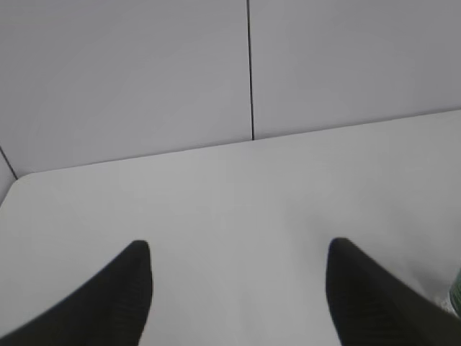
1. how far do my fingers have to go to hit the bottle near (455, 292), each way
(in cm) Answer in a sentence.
Along the gripper's own axes, the bottle near (455, 292) is offset from the fingertips by 19.4 cm right, 14.4 cm down and 15.3 cm forward.
